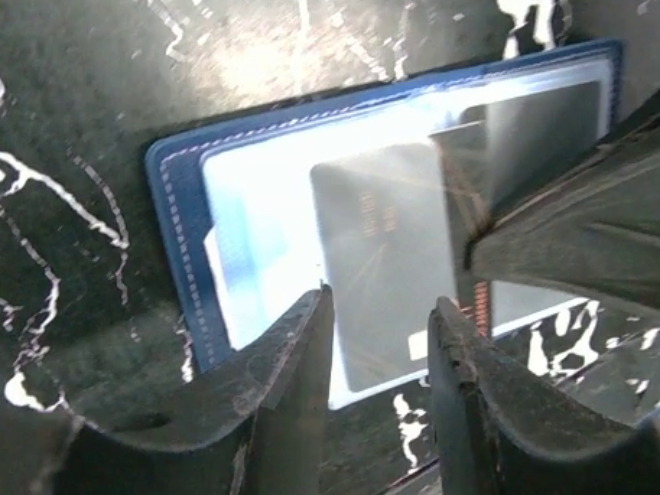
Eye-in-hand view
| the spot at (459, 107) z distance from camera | 18 centimetres. |
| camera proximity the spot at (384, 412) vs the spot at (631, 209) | The spot at (631, 209). |
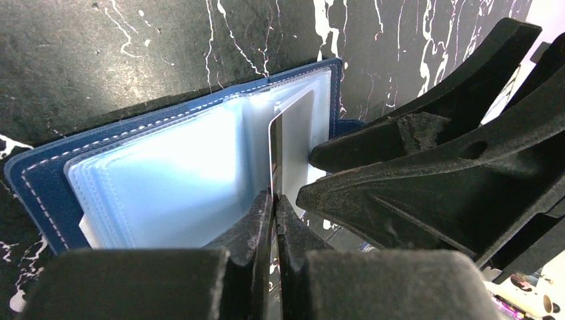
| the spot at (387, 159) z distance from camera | 17 centimetres. |
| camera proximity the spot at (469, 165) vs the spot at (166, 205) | The spot at (469, 165). |
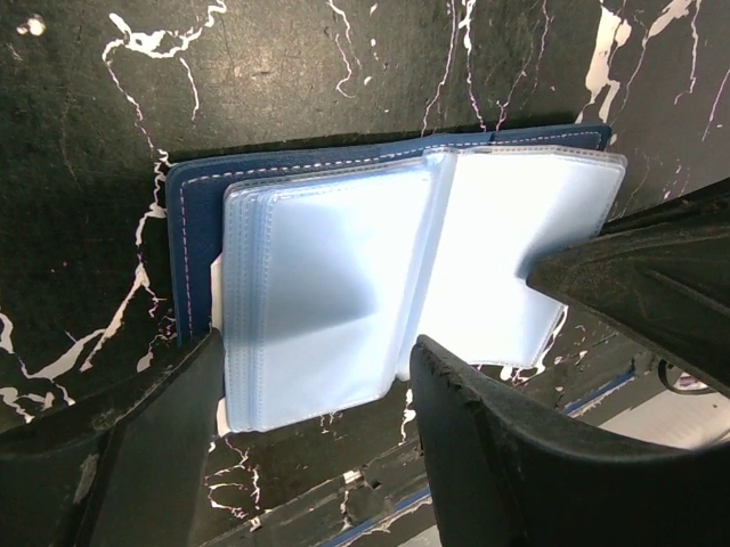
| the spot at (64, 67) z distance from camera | 9 centimetres. |
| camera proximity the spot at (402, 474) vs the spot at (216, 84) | The spot at (216, 84). |
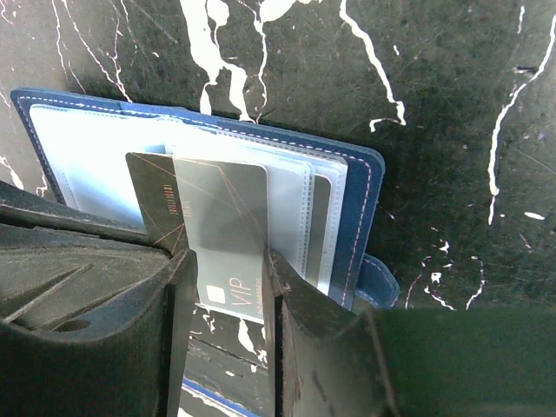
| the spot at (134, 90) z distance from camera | 14 centimetres. |
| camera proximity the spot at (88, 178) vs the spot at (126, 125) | The spot at (126, 125). |
